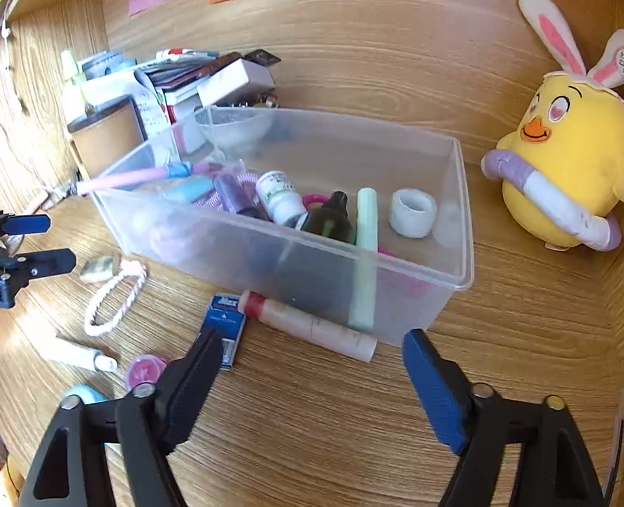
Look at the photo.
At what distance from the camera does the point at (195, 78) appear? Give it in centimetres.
28.2 centimetres.
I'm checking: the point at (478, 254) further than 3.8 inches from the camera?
Yes.
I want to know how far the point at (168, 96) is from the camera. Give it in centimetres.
26.8 centimetres.
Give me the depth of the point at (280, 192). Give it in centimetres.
20.2 centimetres.
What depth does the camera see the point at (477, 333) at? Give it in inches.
6.2 inches.
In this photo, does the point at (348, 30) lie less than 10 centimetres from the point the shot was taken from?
No.
